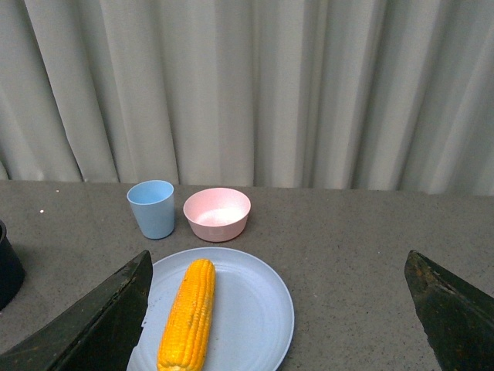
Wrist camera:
**Move the end effector until it points at the corn at (182,349) — how far in each direction, sideways and vertical? Give it in millimetres. Count right and down as positive.**
[-75, 230]

**Teleop check — nudging the hand 60 millimeters forward, would it still be short of the corn at (182,349)? True or false?**
True.

